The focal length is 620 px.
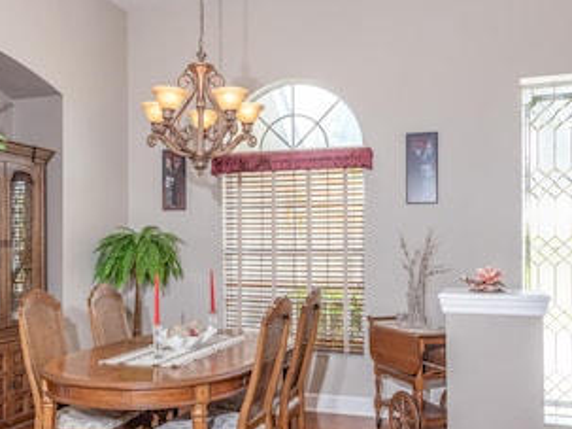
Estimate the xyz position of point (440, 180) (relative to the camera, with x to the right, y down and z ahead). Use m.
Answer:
(1.13, -0.24, 4.69)

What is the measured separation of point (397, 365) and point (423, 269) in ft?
2.75

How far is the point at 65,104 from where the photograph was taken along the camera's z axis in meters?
4.65

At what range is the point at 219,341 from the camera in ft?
11.3

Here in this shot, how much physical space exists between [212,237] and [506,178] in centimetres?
232

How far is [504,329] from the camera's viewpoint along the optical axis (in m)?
2.35

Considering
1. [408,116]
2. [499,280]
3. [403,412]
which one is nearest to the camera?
[499,280]

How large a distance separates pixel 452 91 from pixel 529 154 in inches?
28.4

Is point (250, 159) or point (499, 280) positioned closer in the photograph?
point (499, 280)

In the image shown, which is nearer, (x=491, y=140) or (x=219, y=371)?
(x=219, y=371)

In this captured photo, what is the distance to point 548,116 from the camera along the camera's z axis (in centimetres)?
469

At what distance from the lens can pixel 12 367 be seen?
389cm

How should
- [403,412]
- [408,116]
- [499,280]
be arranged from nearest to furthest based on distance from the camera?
[499,280] < [403,412] < [408,116]

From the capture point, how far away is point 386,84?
4870 mm

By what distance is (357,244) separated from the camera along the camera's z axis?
16.0 ft

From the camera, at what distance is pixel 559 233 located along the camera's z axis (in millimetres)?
4588

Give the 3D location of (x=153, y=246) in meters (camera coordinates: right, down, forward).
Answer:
(-1.05, 0.26, 4.83)

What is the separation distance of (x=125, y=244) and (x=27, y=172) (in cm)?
95

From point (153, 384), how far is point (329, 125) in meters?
3.12

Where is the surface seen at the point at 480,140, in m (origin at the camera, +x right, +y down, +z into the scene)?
(1.39, -0.52, 4.63)

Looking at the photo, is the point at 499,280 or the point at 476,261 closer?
the point at 499,280

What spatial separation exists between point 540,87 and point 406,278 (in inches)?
66.1

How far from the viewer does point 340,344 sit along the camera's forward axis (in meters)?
4.88
